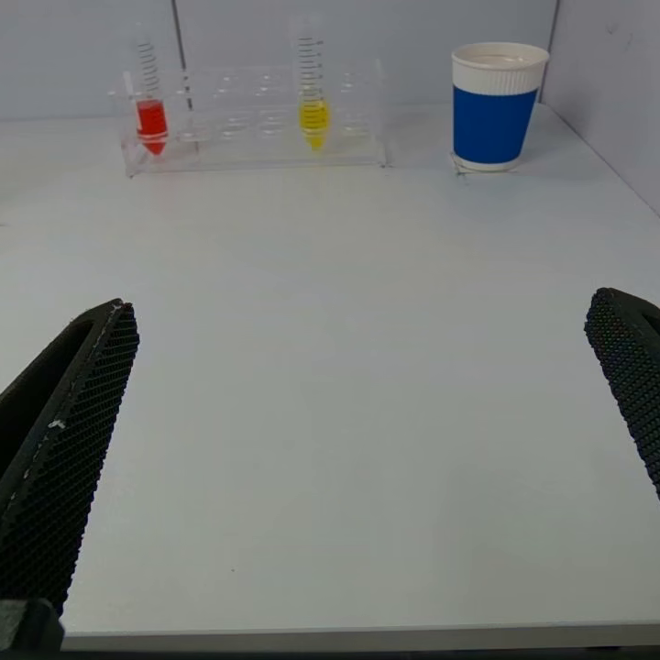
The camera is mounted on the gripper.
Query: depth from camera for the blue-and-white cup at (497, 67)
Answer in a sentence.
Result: Measured from the camera, the blue-and-white cup at (497, 67) is 18.0 in away.
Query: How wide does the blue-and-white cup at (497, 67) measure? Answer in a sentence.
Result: The estimated width of the blue-and-white cup at (497, 67) is 2.5 in.
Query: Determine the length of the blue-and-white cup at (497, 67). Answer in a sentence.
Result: The object referred to as the blue-and-white cup at (497, 67) is roughly 4.4 in long.
